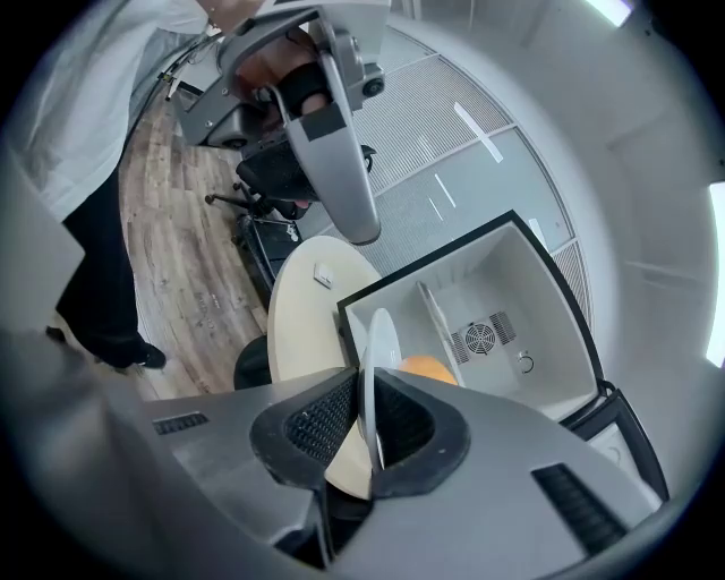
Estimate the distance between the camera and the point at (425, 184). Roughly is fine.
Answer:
1.19m
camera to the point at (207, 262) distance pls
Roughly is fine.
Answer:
0.81m
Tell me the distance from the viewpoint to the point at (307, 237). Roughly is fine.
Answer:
1.55m
